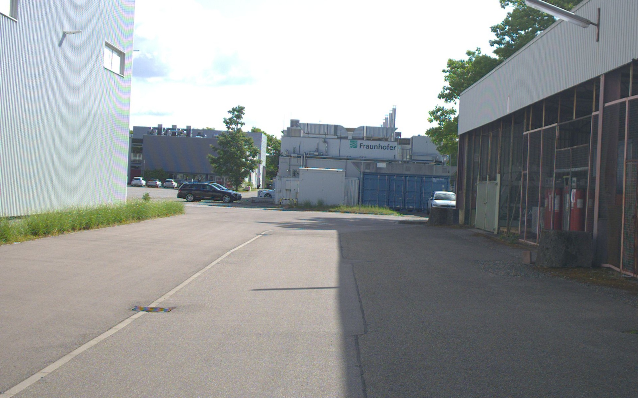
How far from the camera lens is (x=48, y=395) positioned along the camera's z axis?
8.43 metres

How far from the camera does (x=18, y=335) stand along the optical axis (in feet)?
36.9

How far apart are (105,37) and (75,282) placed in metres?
26.4

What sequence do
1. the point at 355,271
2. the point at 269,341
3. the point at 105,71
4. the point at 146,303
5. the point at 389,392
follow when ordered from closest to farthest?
the point at 389,392, the point at 269,341, the point at 146,303, the point at 355,271, the point at 105,71

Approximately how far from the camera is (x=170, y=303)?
49.7ft

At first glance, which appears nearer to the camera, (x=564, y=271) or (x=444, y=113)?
(x=564, y=271)

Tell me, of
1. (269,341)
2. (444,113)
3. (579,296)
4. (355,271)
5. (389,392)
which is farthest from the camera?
(444,113)

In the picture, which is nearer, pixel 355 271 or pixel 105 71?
pixel 355 271

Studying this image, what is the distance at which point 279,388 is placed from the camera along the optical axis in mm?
8558

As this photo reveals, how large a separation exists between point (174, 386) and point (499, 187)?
33.2 meters

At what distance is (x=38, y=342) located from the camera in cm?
1088

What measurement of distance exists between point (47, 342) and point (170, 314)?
3.02m

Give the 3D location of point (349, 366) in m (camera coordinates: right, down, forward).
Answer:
(0.28, 1.45, 9.66)

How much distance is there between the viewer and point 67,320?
41.1ft

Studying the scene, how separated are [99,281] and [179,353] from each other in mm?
7060

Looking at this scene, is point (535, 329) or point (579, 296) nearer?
point (535, 329)

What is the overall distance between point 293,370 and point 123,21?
37366 mm

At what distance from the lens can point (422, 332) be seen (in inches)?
478

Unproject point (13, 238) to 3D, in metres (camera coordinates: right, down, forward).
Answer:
(-6.02, 0.86, 22.59)

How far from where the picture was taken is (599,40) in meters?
23.9

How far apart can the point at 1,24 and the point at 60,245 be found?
843 cm

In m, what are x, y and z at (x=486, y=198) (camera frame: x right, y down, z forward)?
(7.29, 0.17, 49.01)

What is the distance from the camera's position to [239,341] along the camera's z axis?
11.3 m
